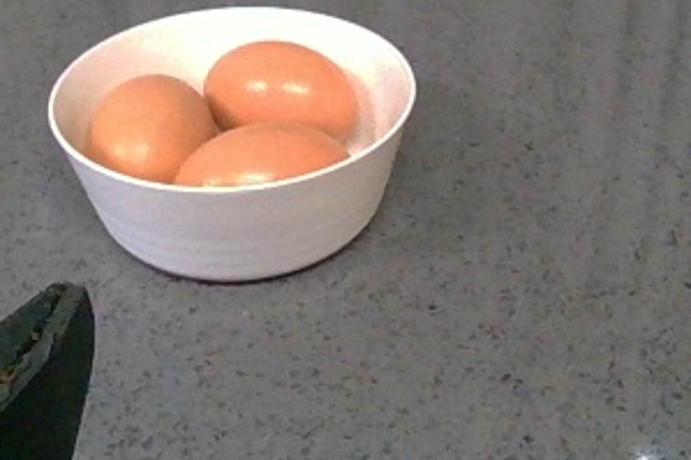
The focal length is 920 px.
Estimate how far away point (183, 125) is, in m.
0.301
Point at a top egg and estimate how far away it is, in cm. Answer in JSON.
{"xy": [273, 79], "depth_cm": 32.8}
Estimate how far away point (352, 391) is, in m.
0.255
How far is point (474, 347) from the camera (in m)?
0.270
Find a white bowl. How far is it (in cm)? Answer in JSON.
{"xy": [269, 230], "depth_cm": 27.0}
